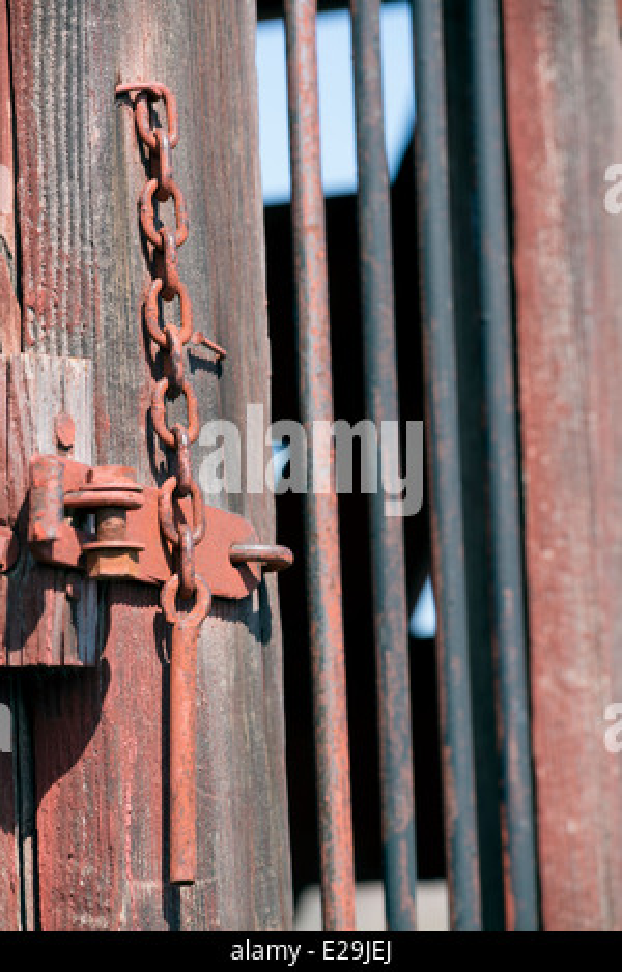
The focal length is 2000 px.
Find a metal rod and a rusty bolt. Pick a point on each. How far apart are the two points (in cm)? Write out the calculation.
Metal rod: pixel (183, 755), depth ≈ 94.0 cm
Rusty bolt: pixel (112, 527), depth ≈ 91.6 cm
Offset in the image plane ≈ 11.2 cm
Depth offset = 94.0 - 91.6 = 2.4 cm
Total distance = √(offset in the image plane² + depth offset²) = √(11.2² + 2.4²) = 11.5 cm
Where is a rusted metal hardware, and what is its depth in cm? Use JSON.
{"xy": [177, 494], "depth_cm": 96.0}
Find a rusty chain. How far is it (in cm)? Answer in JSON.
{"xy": [171, 345], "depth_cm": 97.4}
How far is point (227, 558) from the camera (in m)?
1.015
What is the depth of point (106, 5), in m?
1.005
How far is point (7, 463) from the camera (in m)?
0.927
